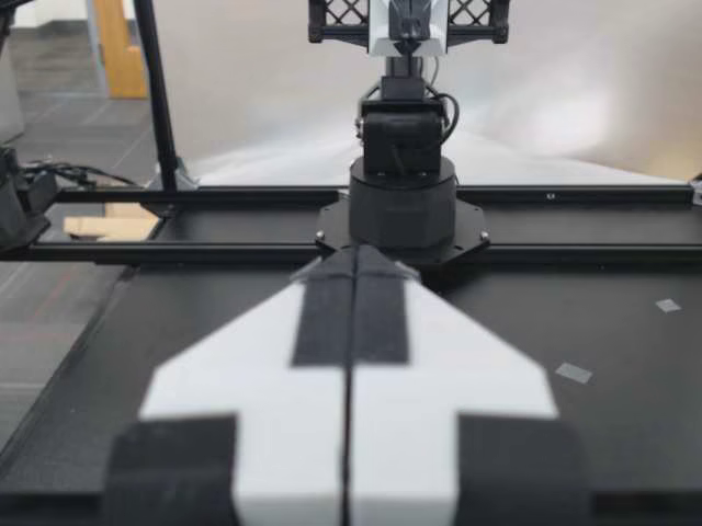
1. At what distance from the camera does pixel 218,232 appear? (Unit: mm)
889
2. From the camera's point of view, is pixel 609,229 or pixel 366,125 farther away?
pixel 609,229
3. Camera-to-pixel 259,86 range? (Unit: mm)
955
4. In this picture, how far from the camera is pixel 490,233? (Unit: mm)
835
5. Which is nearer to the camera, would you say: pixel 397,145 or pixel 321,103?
pixel 397,145
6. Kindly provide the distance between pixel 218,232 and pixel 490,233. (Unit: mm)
339
